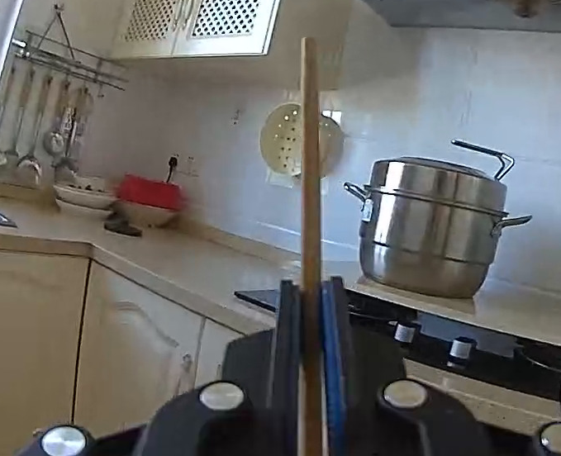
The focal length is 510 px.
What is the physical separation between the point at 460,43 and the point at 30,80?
1308 mm

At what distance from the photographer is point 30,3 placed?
1376 mm

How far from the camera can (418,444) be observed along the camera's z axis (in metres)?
0.07

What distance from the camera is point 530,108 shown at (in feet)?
3.60

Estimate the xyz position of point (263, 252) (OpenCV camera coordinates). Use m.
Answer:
(-0.050, 0.075, 1.556)

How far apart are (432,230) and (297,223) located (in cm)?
67.5

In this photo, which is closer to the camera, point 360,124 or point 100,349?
point 100,349

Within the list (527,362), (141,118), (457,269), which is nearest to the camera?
(527,362)

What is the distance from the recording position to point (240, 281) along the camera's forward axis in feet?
3.62

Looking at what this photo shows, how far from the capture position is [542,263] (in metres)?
1.06

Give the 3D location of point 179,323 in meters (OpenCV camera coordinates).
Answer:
(-0.191, 0.184, 0.947)

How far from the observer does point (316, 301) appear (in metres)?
0.12

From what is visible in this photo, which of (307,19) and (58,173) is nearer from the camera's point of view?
(307,19)

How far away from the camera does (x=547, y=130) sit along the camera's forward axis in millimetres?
1067

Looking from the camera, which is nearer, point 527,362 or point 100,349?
point 527,362

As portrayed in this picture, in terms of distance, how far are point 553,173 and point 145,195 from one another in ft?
4.10

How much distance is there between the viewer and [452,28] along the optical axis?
122.9cm

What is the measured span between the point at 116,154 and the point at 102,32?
0.44 m

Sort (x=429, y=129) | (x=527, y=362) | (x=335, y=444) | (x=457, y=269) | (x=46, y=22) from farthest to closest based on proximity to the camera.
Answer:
(x=46, y=22), (x=429, y=129), (x=457, y=269), (x=527, y=362), (x=335, y=444)

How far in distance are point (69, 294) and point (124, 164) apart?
790 mm

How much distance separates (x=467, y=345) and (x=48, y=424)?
0.99 meters

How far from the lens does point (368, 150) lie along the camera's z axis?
1.36m

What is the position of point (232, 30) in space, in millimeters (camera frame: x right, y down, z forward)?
(-133, -528, 1291)
